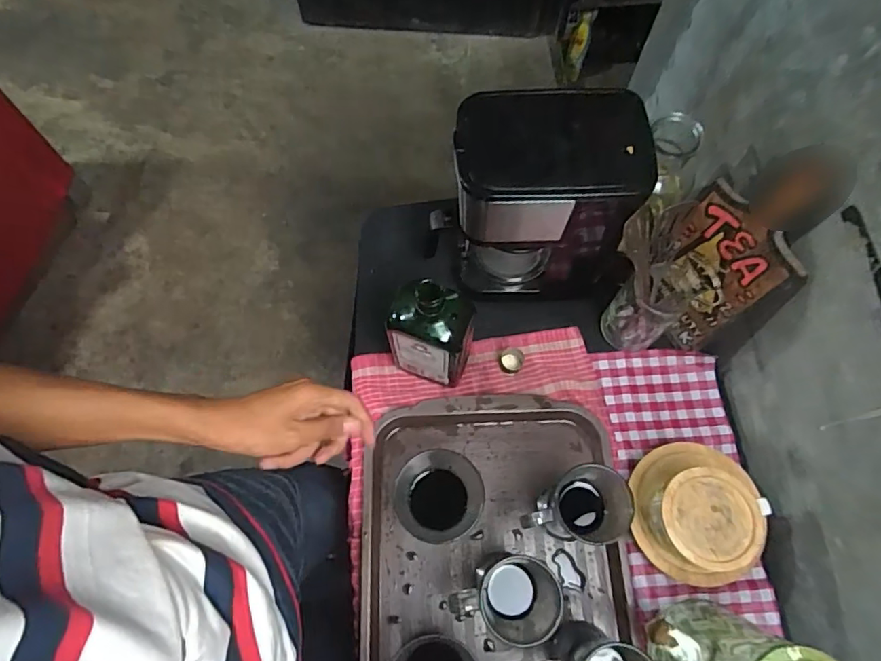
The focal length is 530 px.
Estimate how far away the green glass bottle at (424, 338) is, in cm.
61.1
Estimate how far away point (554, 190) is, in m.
0.576
